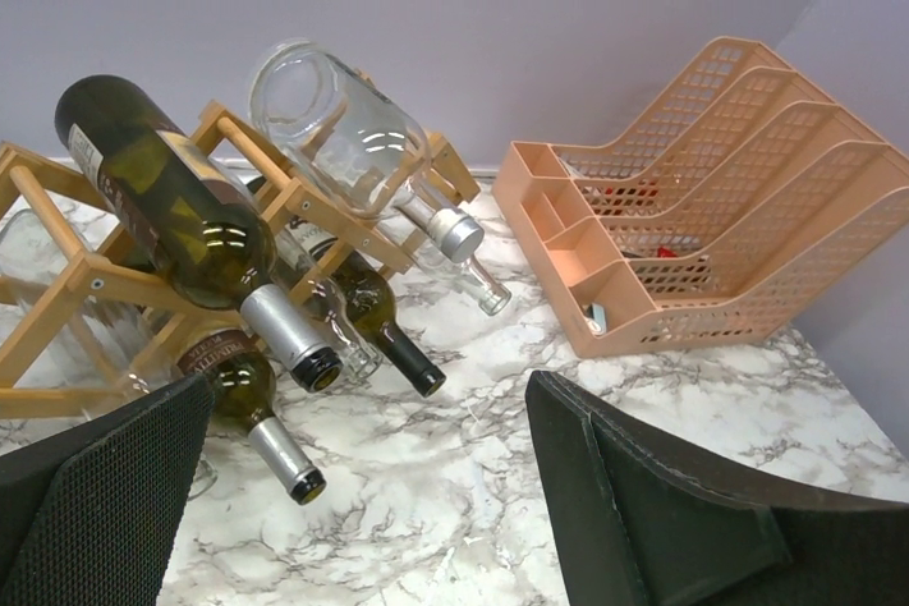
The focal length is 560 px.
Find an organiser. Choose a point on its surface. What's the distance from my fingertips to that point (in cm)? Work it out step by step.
Where the fingertips would meet: at (367, 384), depth: about 14.9 cm
Organiser: at (689, 226), depth: about 79.6 cm
Ahead = object depth - fingertip depth = 79.6 - 14.9 = 64.7 cm
Right of the fingertips: about 43.4 cm
Down from the fingertips: about -14.4 cm
Total distance = sqrt(ahead^2 + right^2 + down^2) = sqrt(64.7^2 + 43.4^2 + (-14.4)^2) = 79.2 cm
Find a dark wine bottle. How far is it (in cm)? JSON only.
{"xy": [365, 287], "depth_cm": 53.2}
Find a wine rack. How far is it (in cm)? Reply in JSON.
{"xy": [26, 175], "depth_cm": 35.6}
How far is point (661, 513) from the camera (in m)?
0.079
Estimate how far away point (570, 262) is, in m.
0.758
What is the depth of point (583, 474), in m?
0.110
